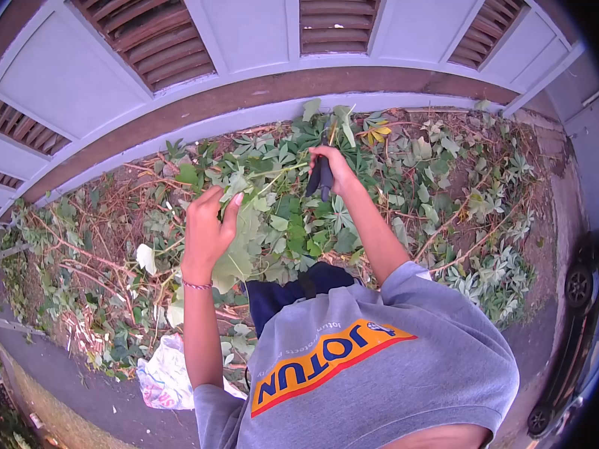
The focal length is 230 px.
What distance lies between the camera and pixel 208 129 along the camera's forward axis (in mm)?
1370

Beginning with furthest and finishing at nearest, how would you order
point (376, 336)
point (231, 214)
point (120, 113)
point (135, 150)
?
1. point (135, 150)
2. point (120, 113)
3. point (231, 214)
4. point (376, 336)

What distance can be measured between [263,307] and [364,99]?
1.385 m

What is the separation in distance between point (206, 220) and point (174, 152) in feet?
4.676

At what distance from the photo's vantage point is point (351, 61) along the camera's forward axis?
95.9 cm

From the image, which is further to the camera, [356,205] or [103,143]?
[103,143]

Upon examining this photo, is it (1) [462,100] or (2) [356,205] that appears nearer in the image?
(2) [356,205]

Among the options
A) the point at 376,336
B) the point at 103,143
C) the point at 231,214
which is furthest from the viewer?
the point at 103,143

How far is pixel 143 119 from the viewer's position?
1010mm

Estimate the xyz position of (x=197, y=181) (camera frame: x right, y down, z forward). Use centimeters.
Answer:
(-65.0, -27.7, 136.1)

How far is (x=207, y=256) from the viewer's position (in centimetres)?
30.3

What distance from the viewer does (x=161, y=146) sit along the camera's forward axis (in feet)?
4.273

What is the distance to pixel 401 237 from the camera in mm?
1373

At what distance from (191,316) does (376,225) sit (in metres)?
0.358

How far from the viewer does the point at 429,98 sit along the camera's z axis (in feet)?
4.309

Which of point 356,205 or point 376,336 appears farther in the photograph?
point 356,205

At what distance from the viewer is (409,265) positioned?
14.92 inches

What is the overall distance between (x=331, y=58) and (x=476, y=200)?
1273mm

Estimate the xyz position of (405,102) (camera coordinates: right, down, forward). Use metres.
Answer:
(0.775, -0.861, 1.356)

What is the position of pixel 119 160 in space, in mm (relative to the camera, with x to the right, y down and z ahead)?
(-1367, -502, 1313)

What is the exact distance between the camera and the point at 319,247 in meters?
1.410

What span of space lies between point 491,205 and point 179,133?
2.221 m

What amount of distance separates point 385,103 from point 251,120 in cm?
93.1
